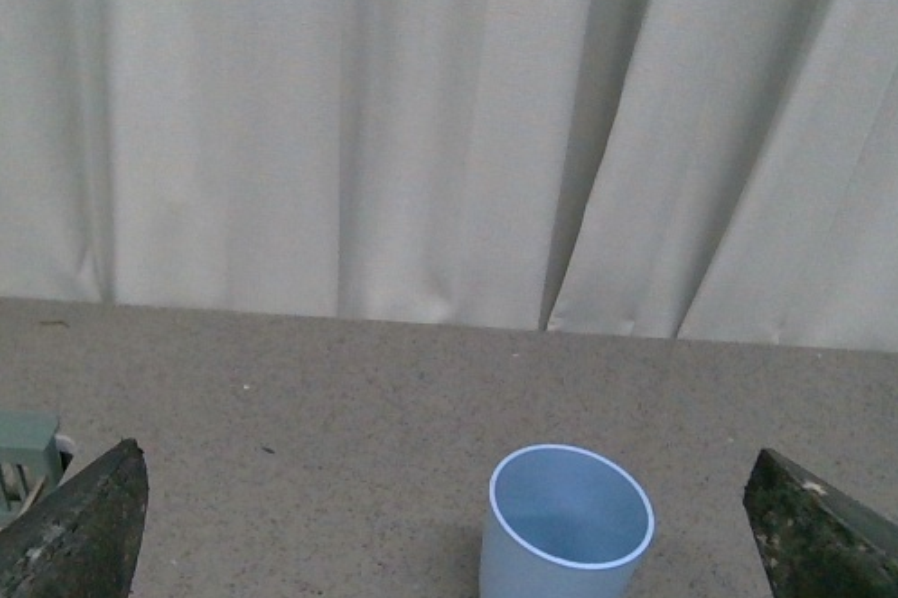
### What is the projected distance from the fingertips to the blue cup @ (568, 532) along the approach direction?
About 21.0cm.

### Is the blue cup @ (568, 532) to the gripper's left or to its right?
Right.

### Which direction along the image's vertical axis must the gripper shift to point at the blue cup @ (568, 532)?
Down.

